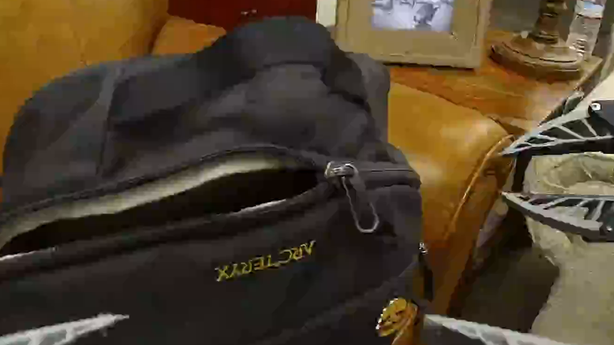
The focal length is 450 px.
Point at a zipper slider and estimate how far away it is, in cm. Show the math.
Position in the image: (342, 171)
Edges: (335, 162), (376, 229)
Apparent size = sqrt((376 - 335)^2 + (229 - 162)^2) = 79 px
Physical size ≈ 3.9 cm
Distance from the camera = focal length * physical size / apparent size = 450 * 3.9 / 79 = 22.2 cm
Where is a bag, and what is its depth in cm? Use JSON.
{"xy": [222, 194], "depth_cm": 20.3}
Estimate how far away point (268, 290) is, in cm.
20.7
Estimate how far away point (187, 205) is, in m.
0.200
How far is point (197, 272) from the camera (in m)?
0.191
